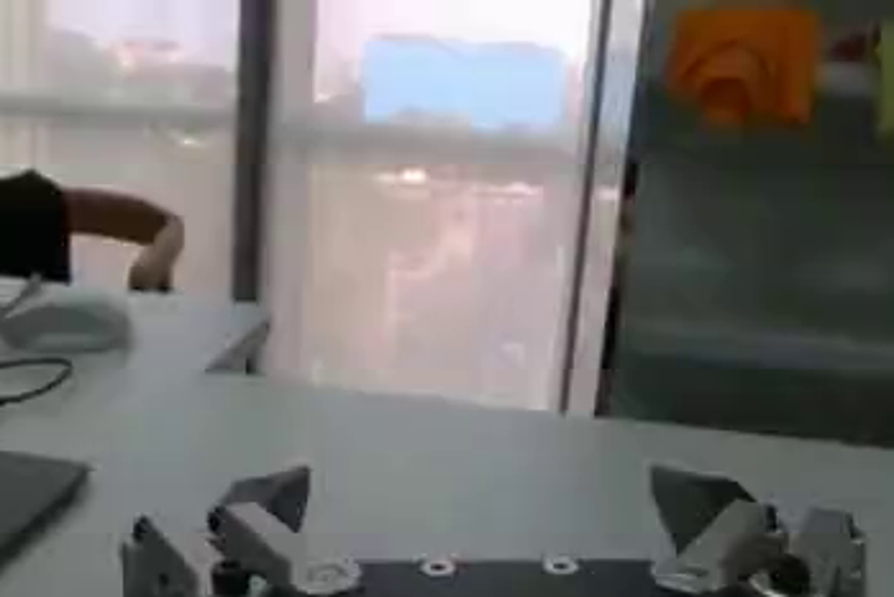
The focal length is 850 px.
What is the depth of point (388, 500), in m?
0.466
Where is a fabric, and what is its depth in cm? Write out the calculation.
Position in the image: (741, 70)
Opposite edges: (667, 66), (815, 66)
Size in the image = 815 - 667 = 148 px
Real size: about 18.2 cm
Depth = focal length * real size / size in the image = 850 * 18.2 / 148 = 104.5 cm
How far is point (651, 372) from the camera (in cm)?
150.6
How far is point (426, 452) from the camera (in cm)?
53.0
